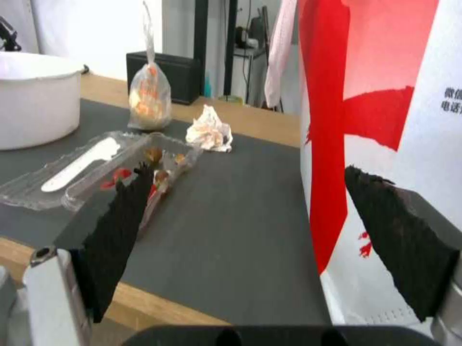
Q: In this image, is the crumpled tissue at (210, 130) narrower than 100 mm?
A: Yes
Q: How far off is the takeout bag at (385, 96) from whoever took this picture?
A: 162 mm
